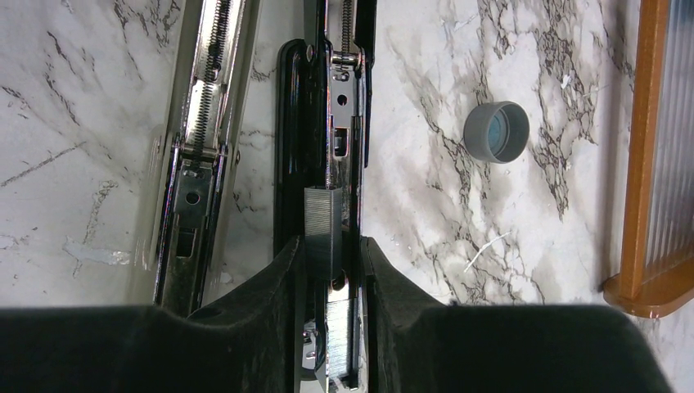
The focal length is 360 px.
gripper tip distance to the grey cup-like cap at x=497, y=114 = 12.2 cm
